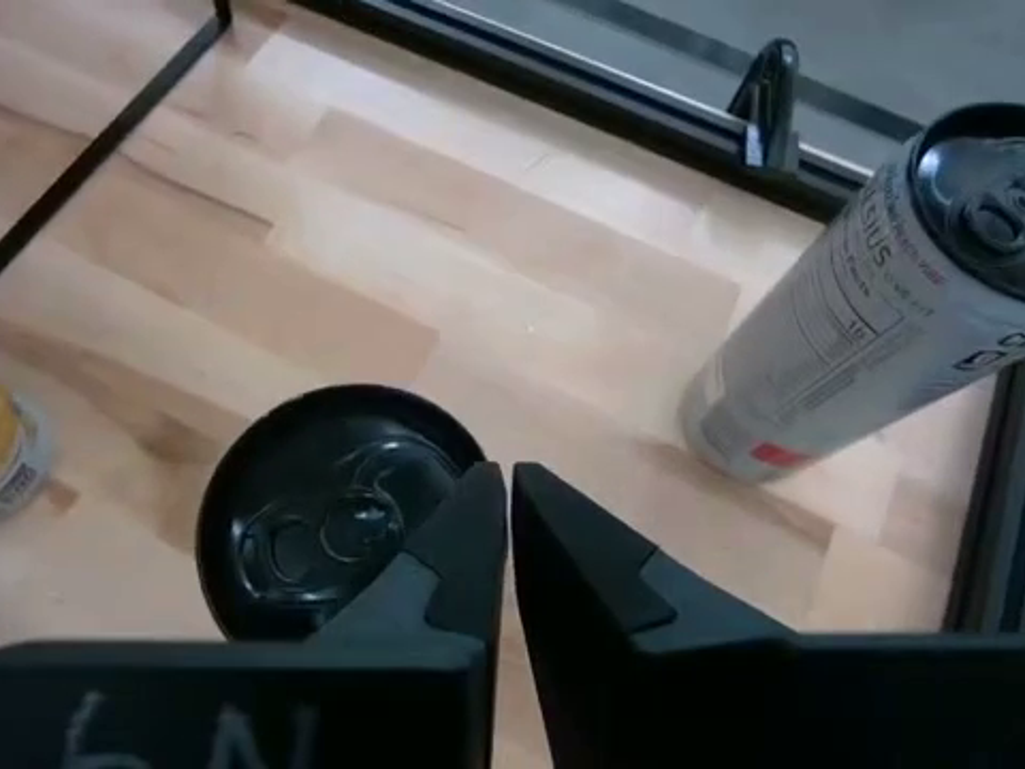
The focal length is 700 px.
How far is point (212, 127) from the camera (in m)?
0.35
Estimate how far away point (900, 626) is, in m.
0.27
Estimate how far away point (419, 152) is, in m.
0.34
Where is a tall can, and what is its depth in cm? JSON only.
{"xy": [972, 259], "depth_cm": 14.8}
